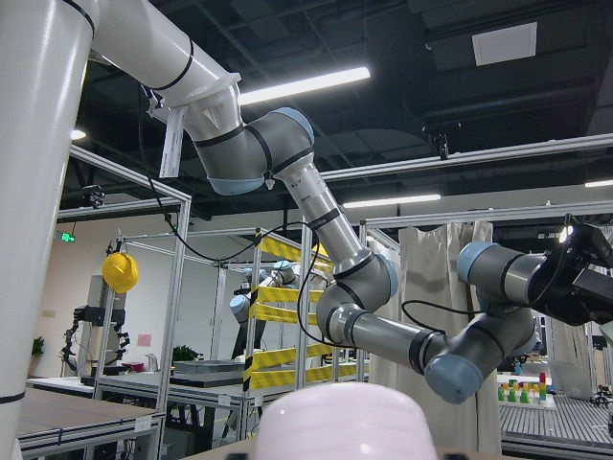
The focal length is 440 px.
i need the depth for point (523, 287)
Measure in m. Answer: 0.742
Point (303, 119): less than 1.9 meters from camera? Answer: yes
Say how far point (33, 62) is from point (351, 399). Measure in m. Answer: 0.597
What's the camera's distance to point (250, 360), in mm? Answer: 2434
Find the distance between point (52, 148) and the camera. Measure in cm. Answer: 57.2
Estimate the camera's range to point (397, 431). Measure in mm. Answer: 156
